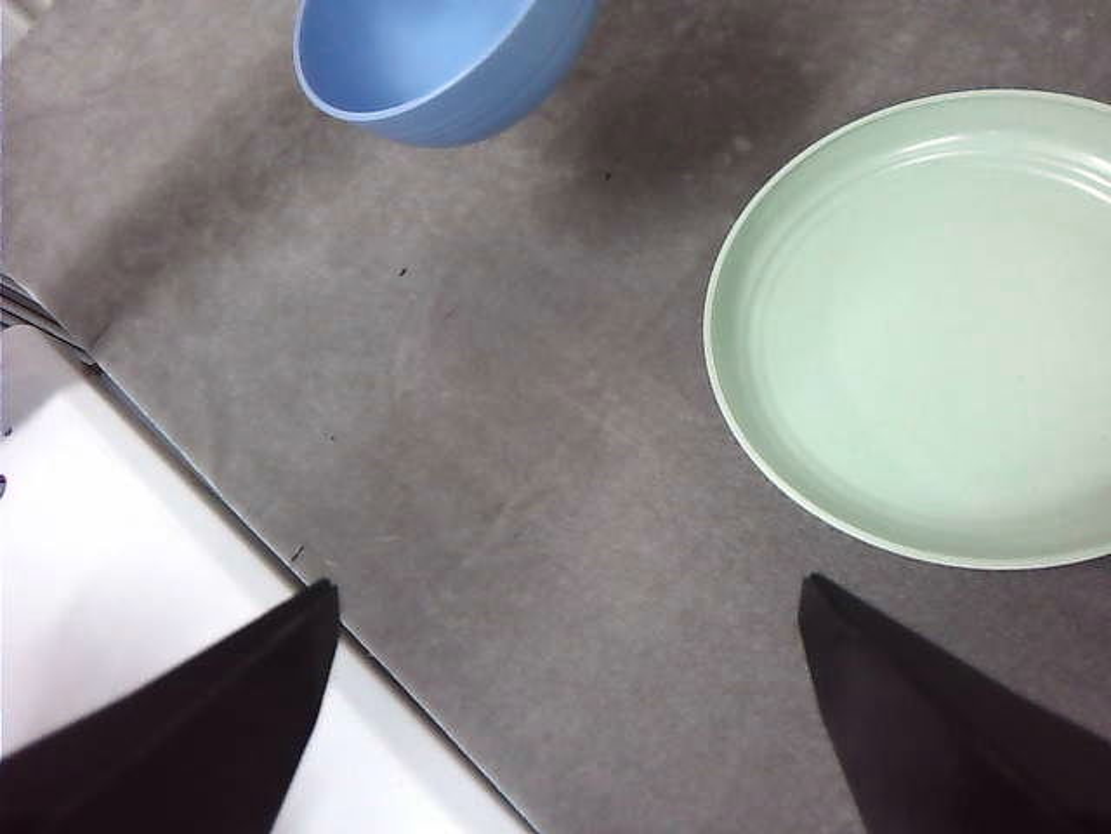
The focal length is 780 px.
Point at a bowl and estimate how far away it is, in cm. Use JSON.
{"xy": [434, 61], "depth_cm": 36.1}
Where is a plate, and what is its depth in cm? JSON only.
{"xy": [938, 322], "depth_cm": 32.1}
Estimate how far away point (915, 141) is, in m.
0.34
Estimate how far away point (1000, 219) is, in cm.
32.7
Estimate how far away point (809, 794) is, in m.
0.28
